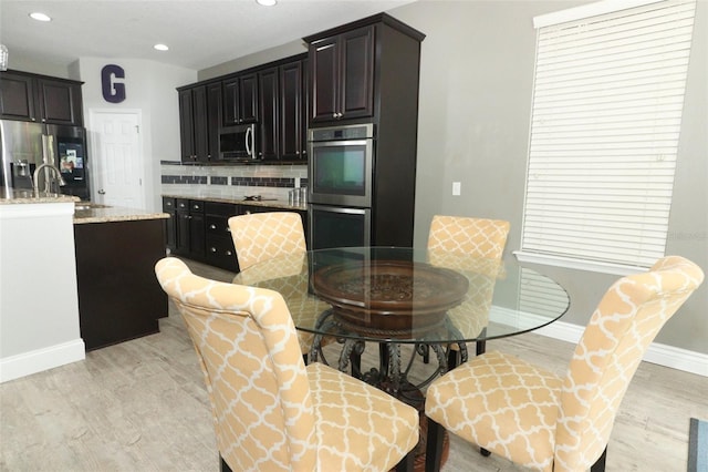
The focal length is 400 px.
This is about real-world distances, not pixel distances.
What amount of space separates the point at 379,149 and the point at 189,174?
3.98 m

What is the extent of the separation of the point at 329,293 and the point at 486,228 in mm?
1286

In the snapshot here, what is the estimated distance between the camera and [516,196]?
304cm

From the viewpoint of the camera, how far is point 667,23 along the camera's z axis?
239cm

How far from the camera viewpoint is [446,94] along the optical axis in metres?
3.28

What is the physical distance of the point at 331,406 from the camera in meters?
1.15

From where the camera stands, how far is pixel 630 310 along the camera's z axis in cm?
81

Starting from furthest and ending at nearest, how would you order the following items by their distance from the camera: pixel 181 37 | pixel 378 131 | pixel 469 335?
1. pixel 181 37
2. pixel 378 131
3. pixel 469 335

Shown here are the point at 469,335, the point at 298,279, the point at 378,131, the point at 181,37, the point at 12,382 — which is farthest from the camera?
the point at 181,37

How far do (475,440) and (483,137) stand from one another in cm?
248

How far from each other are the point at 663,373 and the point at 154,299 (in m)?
3.45

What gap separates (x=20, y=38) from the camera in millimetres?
4578

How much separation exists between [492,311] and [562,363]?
1460 millimetres

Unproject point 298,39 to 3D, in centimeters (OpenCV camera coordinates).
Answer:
(-62, -219, 443)

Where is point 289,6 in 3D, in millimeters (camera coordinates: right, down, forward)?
(-584, -2070, 3588)

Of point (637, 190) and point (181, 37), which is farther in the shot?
point (181, 37)

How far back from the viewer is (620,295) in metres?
0.82

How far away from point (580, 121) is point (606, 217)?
0.69m

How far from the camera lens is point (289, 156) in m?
4.28

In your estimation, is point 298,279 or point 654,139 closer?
point 298,279

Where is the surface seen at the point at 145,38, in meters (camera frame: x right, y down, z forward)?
(-2.39, -2.26, 4.56)

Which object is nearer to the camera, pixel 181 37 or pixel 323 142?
pixel 323 142

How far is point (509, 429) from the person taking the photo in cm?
113
